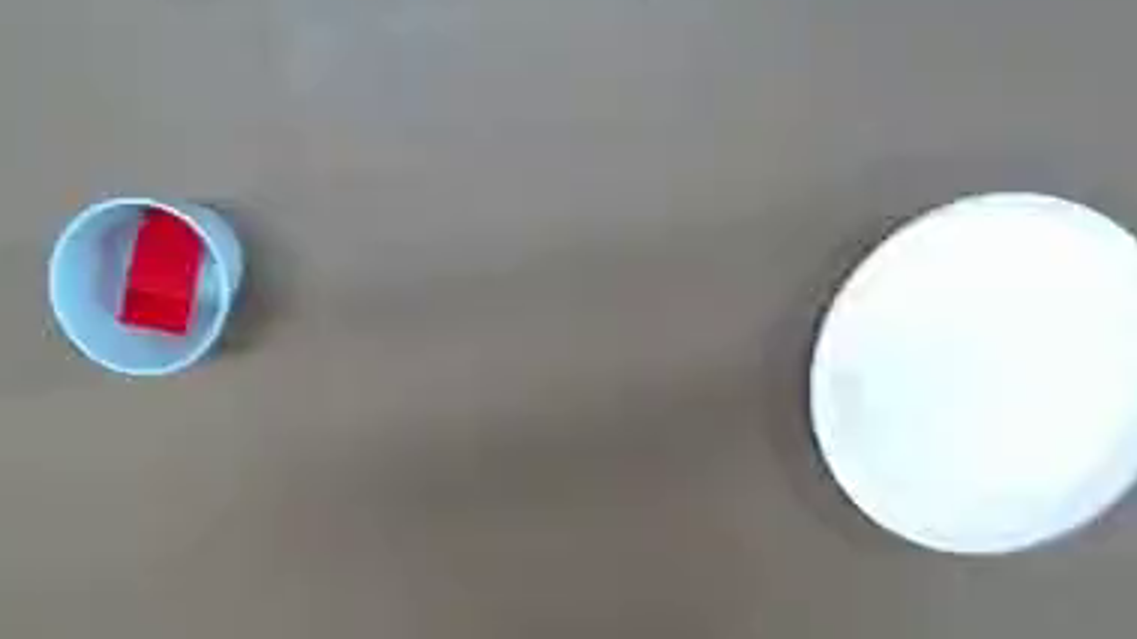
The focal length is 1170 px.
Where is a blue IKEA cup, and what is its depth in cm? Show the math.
Location: (85, 286)
Edge pixels: (145, 199), (145, 376)
Apparent size = 376 - 199 = 177 px
True size ≈ 8.1 cm
Depth = focal length · true size / apparent size = 1170 · 8.1 / 177 = 53.5 cm
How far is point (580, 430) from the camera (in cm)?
59.9
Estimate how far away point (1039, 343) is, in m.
0.576
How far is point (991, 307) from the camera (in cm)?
57.3
